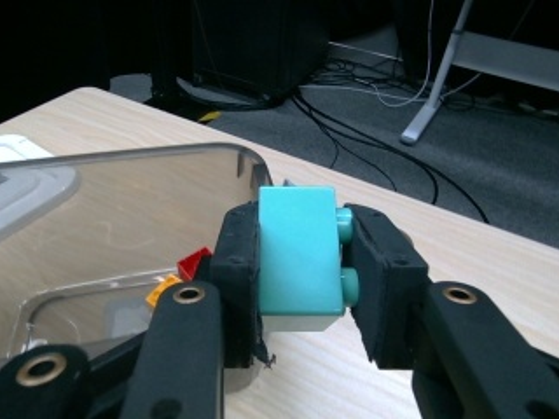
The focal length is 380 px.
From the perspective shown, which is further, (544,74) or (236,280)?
(544,74)

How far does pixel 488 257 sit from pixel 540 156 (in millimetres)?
1661

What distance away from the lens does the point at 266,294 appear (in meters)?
0.09

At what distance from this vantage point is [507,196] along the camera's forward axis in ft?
4.96

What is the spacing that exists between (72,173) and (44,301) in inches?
5.14

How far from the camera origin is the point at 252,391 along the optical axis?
0.29m

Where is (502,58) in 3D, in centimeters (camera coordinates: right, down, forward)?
(97.8, -66.5, 168.0)

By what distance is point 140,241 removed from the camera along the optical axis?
0.34m

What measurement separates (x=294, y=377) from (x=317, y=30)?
6.659 feet

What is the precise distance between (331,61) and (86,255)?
2251mm

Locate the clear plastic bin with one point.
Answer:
(75, 227)

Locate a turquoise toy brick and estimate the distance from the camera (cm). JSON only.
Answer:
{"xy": [297, 254], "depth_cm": 9.1}

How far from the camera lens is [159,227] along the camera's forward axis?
330mm

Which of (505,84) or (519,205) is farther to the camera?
(505,84)

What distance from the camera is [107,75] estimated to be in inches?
58.92

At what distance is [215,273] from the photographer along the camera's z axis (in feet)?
0.24

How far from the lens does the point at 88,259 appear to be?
33.2 centimetres

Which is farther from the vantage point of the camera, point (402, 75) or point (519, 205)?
point (402, 75)

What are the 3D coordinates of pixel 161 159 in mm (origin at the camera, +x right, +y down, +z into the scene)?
(-91, -39, 292)
